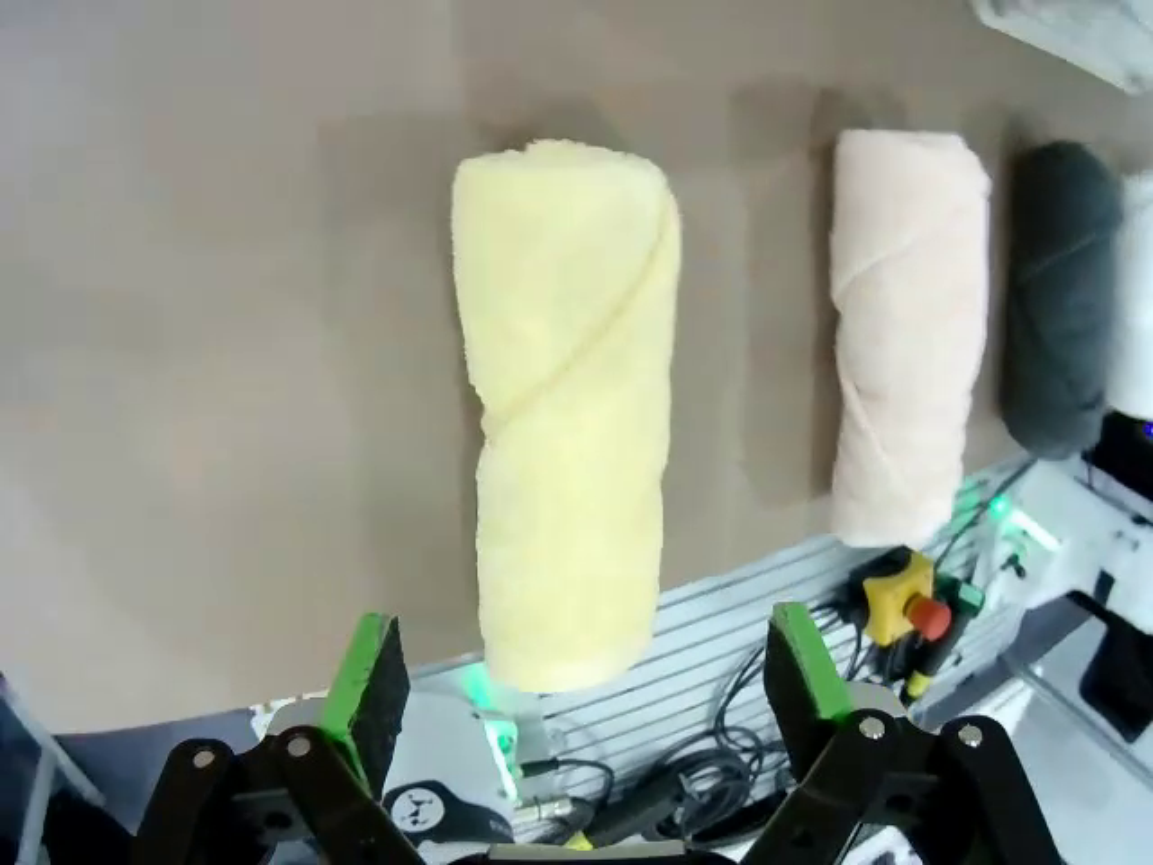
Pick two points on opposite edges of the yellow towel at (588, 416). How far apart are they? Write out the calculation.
True size ≈ 6.8 cm
Opposite edges: (481, 416), (669, 416)
Size in the image = 669 - 481 = 188 px
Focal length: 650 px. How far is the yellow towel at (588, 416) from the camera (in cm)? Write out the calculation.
Depth = focal length × true size / size in the image = 650 × 6.8 / 188 = 23.5 cm
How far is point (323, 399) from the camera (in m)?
0.253
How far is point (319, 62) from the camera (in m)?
0.204
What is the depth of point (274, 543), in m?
0.268
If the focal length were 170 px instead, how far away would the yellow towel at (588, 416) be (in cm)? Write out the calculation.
Depth = focal length × true size / size in the image = 170 × 6.8 / 188 = 6.1 cm
